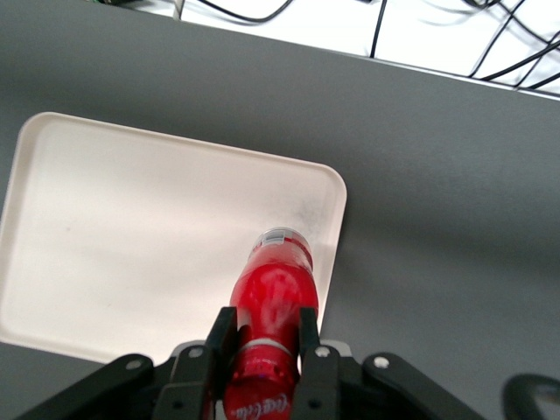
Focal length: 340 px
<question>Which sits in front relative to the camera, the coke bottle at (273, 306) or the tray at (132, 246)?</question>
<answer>The coke bottle.</answer>
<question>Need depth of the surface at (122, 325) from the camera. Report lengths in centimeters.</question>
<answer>Around 38 cm.</answer>
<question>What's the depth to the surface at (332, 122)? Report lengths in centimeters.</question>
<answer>Around 39 cm.</answer>
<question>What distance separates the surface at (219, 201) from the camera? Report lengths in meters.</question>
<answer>Around 0.39 m.</answer>
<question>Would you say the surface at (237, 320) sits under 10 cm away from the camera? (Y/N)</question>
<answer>N.</answer>
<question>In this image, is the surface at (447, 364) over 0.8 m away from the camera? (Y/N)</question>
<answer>N.</answer>
